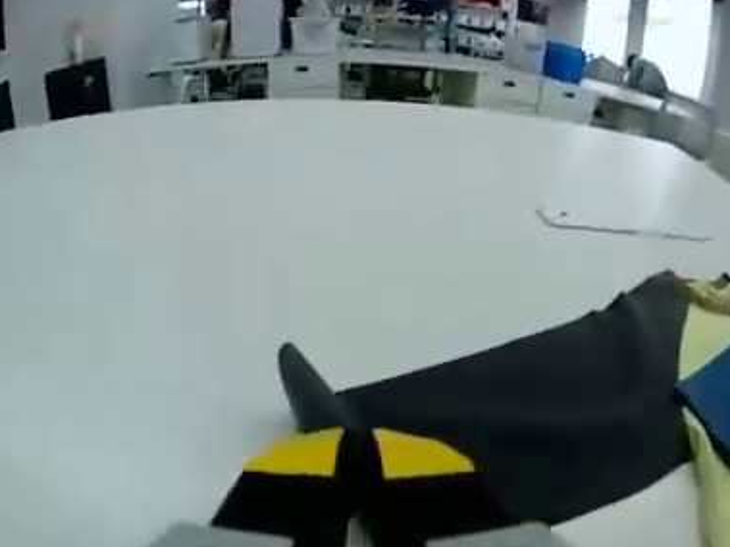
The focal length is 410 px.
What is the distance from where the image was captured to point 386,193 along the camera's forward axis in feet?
1.522

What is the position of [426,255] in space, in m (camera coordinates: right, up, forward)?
(0.054, 0.016, 0.356)

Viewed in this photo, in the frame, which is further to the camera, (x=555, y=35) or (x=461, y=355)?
(x=555, y=35)

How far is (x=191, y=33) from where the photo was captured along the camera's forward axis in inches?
73.37

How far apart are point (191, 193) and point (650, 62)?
538.8cm

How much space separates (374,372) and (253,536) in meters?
0.179

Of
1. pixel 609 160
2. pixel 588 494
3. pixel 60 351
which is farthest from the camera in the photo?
pixel 609 160

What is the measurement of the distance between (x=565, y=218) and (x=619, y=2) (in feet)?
21.970

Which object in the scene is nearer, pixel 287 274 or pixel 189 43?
pixel 287 274

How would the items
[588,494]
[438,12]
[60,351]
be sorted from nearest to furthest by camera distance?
[588,494] < [60,351] < [438,12]

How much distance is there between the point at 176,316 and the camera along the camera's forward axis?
0.889 feet

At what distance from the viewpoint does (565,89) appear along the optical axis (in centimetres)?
209.3

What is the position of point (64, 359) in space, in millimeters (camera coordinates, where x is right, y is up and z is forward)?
(-209, -61, 224)

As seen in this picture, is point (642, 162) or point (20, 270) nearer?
point (20, 270)

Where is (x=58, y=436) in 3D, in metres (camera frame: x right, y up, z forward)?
(-0.178, -0.097, 0.174)

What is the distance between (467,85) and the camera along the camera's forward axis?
2255mm

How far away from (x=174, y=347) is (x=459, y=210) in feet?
1.045

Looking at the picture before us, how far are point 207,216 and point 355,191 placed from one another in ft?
0.558

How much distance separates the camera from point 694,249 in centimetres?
40.4

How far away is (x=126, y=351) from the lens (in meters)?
0.239

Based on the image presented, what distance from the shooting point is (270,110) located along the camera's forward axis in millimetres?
818

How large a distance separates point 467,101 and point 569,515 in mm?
2481

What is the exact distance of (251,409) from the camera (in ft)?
0.699
